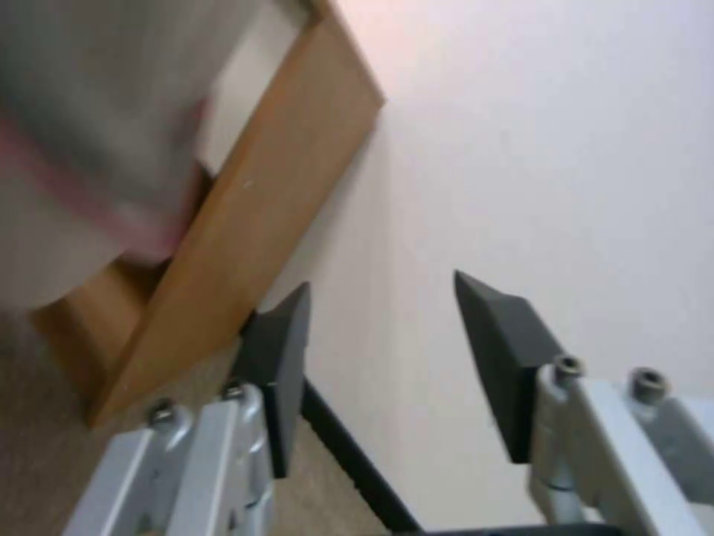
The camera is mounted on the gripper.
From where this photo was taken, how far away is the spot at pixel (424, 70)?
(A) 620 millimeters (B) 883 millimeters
A
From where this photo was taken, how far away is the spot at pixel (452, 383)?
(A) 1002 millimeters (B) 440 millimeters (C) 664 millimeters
C
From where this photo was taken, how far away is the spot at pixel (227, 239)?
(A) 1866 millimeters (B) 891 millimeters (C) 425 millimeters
C
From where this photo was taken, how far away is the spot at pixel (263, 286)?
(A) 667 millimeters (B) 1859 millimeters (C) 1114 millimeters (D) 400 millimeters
A
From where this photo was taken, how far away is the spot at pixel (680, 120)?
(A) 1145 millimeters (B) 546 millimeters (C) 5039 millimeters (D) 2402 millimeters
B
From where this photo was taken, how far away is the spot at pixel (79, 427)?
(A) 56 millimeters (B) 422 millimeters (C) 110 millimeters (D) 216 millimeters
B
